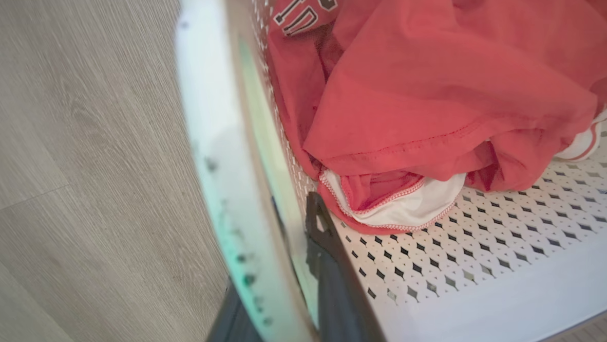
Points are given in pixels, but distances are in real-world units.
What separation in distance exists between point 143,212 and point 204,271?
14.3 cm

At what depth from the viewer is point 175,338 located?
48.2 centimetres

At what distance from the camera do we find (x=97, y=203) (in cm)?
36.4

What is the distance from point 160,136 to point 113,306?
0.34m

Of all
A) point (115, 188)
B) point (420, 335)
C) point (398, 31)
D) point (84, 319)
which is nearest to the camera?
point (398, 31)

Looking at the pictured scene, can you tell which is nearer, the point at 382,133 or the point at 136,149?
the point at 382,133

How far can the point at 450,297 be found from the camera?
0.14m

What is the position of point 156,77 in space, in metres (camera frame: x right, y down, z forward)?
(-0.189, -0.121, 0.318)

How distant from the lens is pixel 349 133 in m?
0.13

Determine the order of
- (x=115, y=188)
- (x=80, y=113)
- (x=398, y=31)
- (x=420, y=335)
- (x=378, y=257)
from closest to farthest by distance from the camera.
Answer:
(x=398, y=31) → (x=420, y=335) → (x=378, y=257) → (x=80, y=113) → (x=115, y=188)

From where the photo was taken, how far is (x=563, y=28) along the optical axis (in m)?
0.13

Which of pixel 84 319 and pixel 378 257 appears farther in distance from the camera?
pixel 84 319

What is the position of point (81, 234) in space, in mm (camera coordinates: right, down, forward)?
(-345, 98, 378)

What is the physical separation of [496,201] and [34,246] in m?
0.60

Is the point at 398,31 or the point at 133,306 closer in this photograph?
the point at 398,31

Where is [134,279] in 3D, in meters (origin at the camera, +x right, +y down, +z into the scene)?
(-0.287, 0.184, 0.420)

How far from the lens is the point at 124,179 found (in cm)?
35.7

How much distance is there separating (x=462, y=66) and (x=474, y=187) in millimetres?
118

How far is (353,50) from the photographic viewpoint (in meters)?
0.11

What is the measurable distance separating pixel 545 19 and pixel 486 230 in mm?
127

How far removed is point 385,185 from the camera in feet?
0.53

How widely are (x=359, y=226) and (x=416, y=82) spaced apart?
3.76 inches

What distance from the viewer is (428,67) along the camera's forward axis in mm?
107
